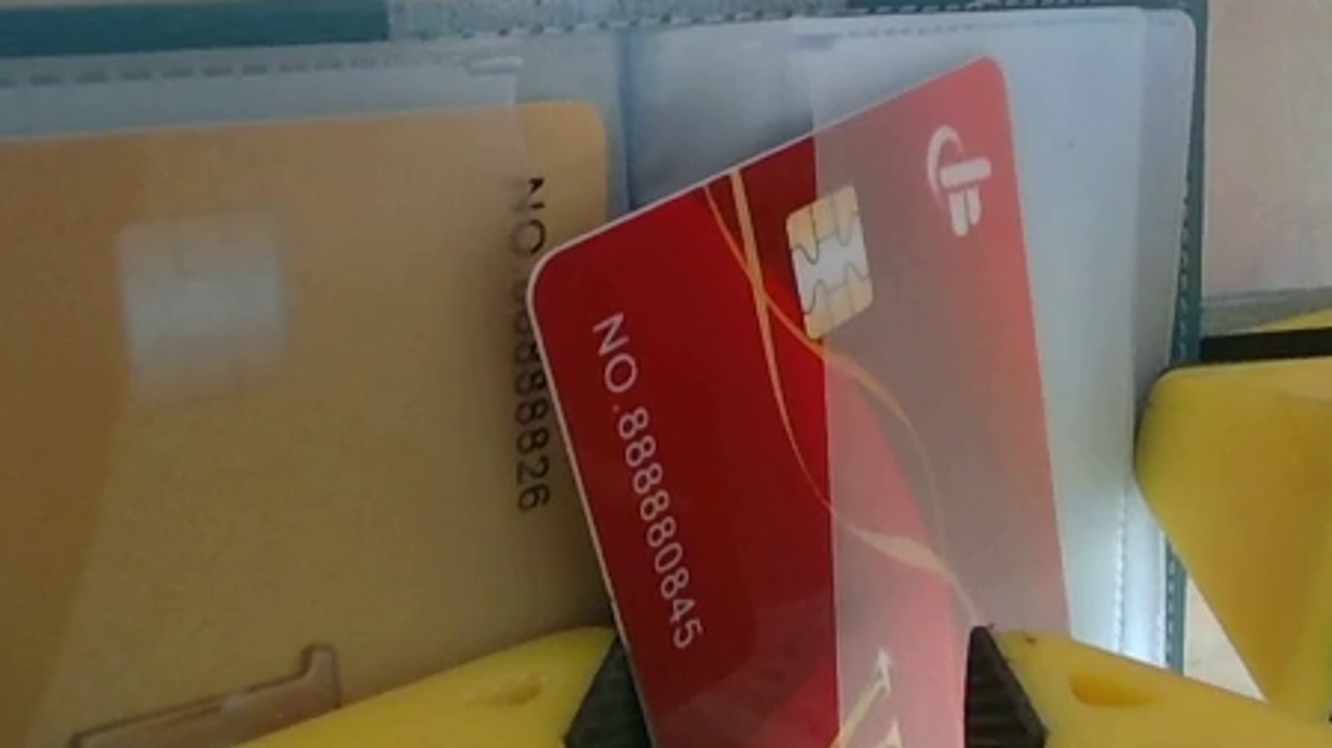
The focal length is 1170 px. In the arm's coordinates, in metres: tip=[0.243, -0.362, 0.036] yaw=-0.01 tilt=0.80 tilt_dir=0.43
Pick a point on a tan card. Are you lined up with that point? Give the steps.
Tan card: pixel (191, 425)
Going straight down, the gripper lands at: (777, 674)
Error right in the picture ≈ -0.038 m
Error up in the picture ≈ 0.027 m
Picture right, in the arm's axes = (cos(yaw), sin(yaw)) = (cos(-0.01), sin(-0.01)) = (1.000, -0.010)
Picture up, in the arm's axes = (-sin(yaw), cos(yaw)) = (0.010, 1.000)
Move = error right * picture right + error up * picture up = -0.038 * (1.000, -0.010) + 0.027 * (0.010, 1.000) = (-0.038, 0.027) m
Target = tip + move = (0.243, -0.362) + (-0.038, 0.027) = (0.205, -0.335) m
Distance to move = sqrt((-0.038)^2 + 0.027^2) = 0.047 m
Lined up (within 0.02 m)? 0.047 >= 0.02, so no
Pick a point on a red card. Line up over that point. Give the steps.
Red card: pixel (817, 517)
Going straight down, the gripper lands at: (777, 674)
Error right in the picture ≈ 0.005 m
Error up in the picture ≈ 0.012 m
Picture right, in the arm's axes = (cos(yaw), sin(yaw)) = (cos(-0.01), sin(-0.01)) = (1.000, -0.010)
Picture up, in the arm's axes = (-sin(yaw), cos(yaw)) = (0.010, 1.000)
Move = error right * picture right + error up * picture up = 0.005 * (1.000, -0.010) + 0.012 * (0.010, 1.000) = (0.005, 0.012) m
Target = tip + move = (0.243, -0.362) + (0.005, 0.012) = (0.248, -0.350) m
Distance to move = sqrt(0.005^2 + 0.012^2) = 0.013 m
Lined up before moving (within 0.02 m)? 0.013 < 0.02, so yes
